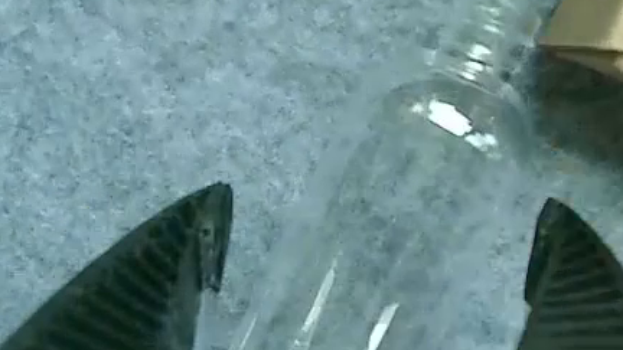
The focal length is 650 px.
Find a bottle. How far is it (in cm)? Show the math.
Position in the image: (365, 290)
Opposite edges: (310, 183), (481, 293)
Apparent span = sqrt((481 - 310)^2 + (293 - 183)^2) = 203 px
Actual span: about 5.1 cm
Distance from the camera = focal length * actual span / apparent span = 650 * 5.1 / 203 = 16.3 cm
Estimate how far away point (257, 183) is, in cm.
16.8
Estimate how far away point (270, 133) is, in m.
0.166
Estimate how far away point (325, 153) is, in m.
0.165
